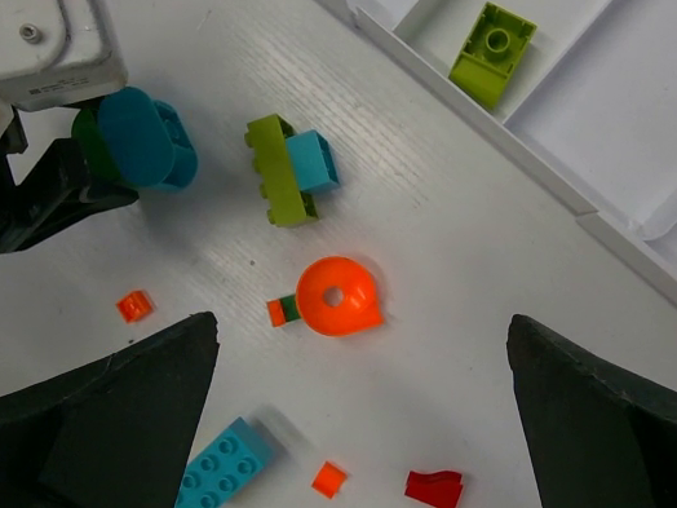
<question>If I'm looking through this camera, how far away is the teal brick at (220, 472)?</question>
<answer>Looks like 11.9 in.</answer>
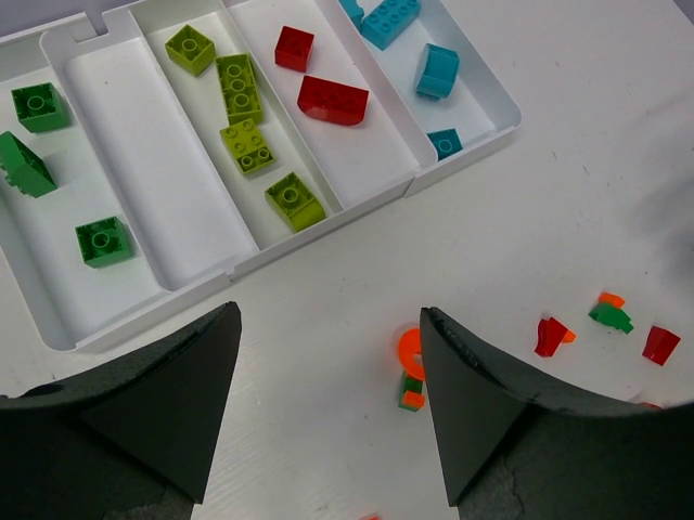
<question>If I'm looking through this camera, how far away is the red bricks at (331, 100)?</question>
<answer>Looks like 15.6 in.</answer>
